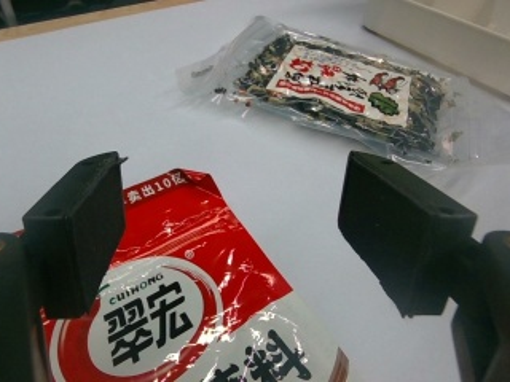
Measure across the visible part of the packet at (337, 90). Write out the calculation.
True size ≈ 24.8 cm
Endpoints: (217, 54), (486, 136)
Size in pixels = √((486 - 217)² + (136 - 54)²) = 281 px
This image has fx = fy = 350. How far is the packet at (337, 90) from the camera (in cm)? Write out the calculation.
Depth = focal length × true size / size in pixels = 350 × 24.8 / 281 = 30.9 cm
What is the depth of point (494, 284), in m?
0.062
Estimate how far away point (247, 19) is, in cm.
43.7
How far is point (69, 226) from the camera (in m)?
0.073
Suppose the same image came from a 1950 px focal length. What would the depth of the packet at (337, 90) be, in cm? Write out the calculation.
Depth = focal length × true size / size in pixels = 1950 × 24.8 / 281 = 172.1 cm
